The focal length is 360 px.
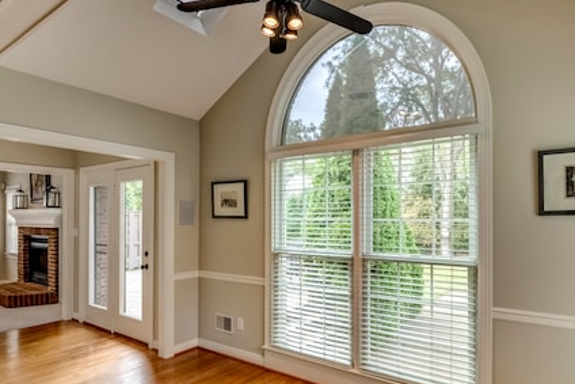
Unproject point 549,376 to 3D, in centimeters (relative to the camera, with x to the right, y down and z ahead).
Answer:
(155, 109, 188)

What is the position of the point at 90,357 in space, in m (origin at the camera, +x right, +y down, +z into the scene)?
(-1.88, 1.63, 3.79)

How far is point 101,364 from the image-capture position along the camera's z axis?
3601mm

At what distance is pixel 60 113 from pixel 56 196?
3.82m

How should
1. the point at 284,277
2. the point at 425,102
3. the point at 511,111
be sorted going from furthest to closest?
1. the point at 284,277
2. the point at 425,102
3. the point at 511,111

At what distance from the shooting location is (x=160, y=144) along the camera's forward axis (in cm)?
378

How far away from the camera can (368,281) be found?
273cm

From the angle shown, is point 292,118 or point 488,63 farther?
point 292,118

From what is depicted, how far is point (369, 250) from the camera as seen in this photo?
2.73 m

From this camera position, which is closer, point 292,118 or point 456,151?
point 456,151

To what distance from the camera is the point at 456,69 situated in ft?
7.90

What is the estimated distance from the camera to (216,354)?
3.73 m

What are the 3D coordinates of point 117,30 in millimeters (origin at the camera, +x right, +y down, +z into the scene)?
(-1175, -1138, 2904)

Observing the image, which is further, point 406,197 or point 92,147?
point 92,147

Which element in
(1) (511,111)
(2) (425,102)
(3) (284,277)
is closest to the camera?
(1) (511,111)

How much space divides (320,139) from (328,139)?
101mm

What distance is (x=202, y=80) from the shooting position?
3605mm

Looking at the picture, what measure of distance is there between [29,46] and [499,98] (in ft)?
10.3

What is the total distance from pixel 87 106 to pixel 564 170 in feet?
11.6

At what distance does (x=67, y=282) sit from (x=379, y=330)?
174 inches

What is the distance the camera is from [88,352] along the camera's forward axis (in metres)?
3.94

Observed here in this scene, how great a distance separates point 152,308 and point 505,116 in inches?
147

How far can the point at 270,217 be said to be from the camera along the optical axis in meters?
3.36
